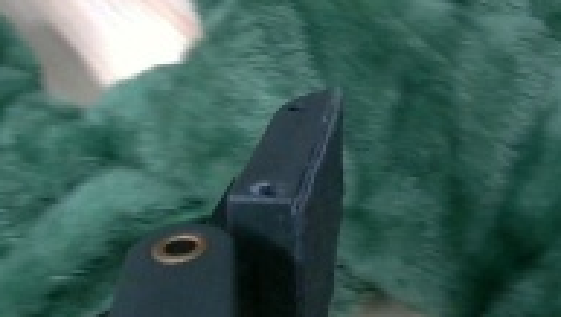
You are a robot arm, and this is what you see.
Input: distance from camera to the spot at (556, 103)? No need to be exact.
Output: Depth: 126mm.
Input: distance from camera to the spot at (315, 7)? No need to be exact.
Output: Depth: 153mm.
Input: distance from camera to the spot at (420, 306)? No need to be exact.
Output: Depth: 135mm.
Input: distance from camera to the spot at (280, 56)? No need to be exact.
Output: Depth: 151mm.
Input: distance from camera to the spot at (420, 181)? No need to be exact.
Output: Depth: 134mm.
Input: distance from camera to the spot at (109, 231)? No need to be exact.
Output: Depth: 137mm.
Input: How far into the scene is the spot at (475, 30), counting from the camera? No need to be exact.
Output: 136mm, roughly.
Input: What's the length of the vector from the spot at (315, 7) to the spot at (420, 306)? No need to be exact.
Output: Close to 74mm.
